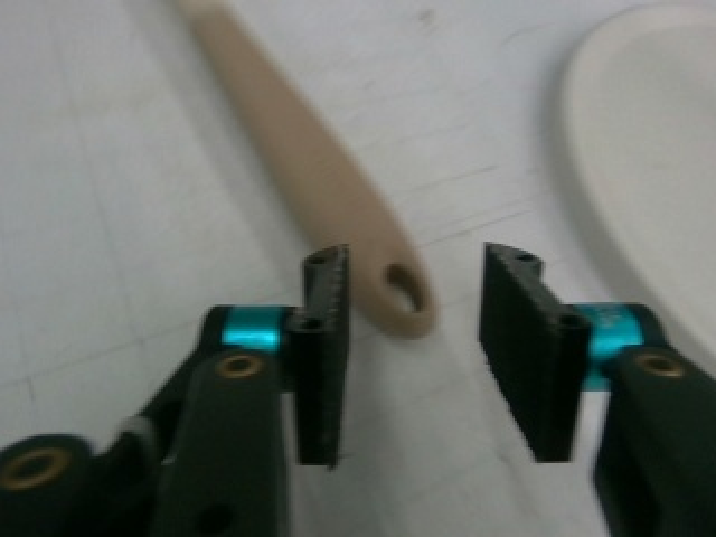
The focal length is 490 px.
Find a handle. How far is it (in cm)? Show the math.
Location: (341, 213)
Edges: (279, 185), (337, 143)
Size in the image = sqrt((337 - 279)^2 + (185 - 143)^2) = 72 px
Real size: about 2.0 cm
Depth = focal length * real size / size in the image = 490 * 2.0 / 72 = 13.6 cm
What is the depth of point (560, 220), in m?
0.158
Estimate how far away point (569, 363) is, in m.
0.073
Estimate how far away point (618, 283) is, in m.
0.146
